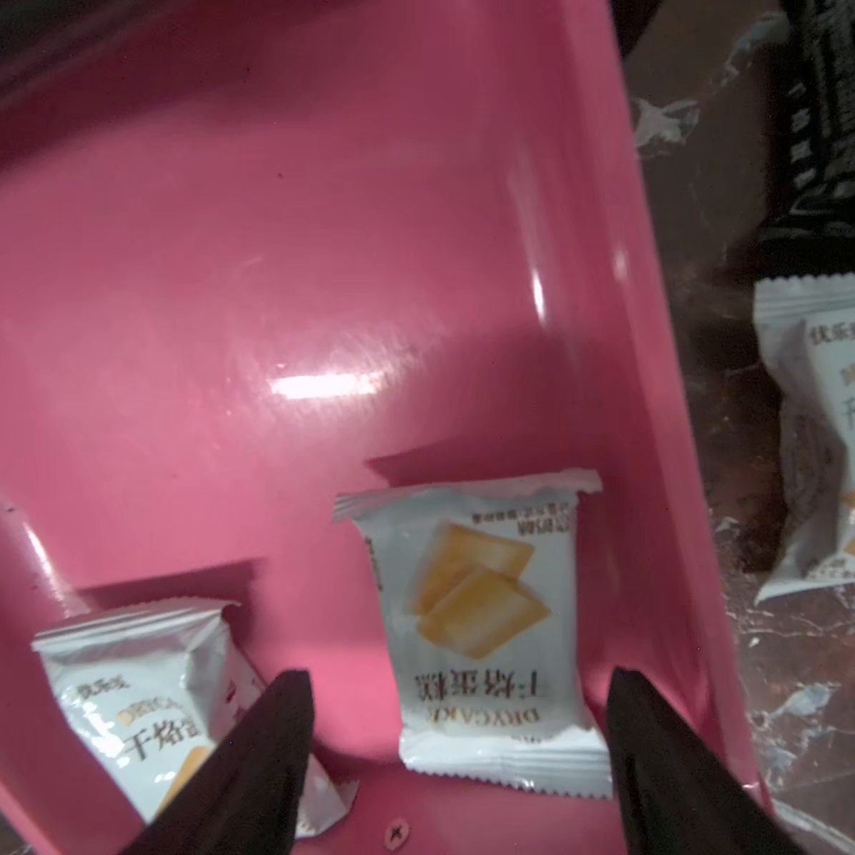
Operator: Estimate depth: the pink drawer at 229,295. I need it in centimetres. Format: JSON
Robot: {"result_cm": 10.3}
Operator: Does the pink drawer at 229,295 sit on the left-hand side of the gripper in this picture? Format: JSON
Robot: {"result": true}
